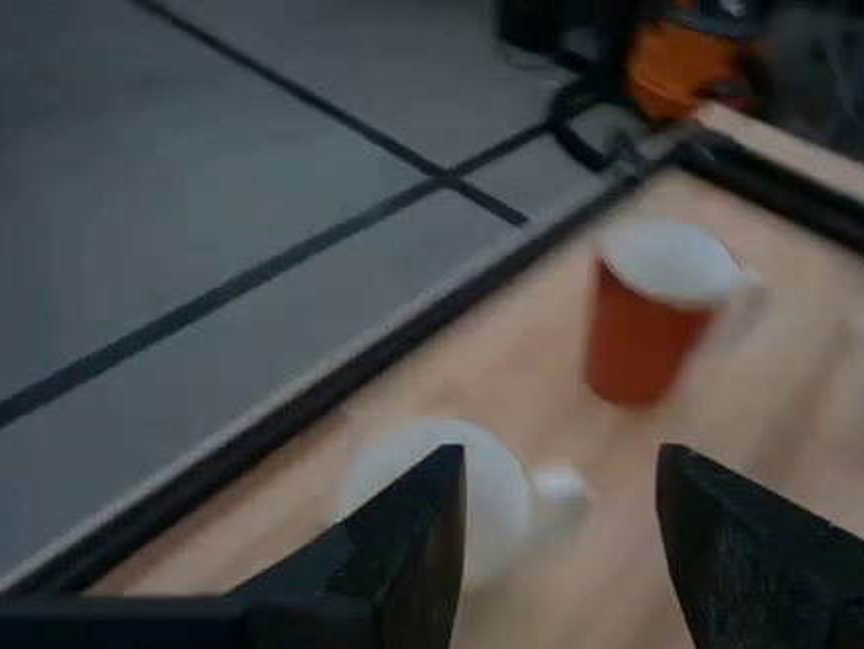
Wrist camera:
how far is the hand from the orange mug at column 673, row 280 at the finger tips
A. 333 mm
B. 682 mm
A. 333 mm
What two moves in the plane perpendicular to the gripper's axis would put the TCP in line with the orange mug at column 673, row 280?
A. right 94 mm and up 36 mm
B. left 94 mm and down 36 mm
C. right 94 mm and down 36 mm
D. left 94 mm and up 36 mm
C. right 94 mm and down 36 mm
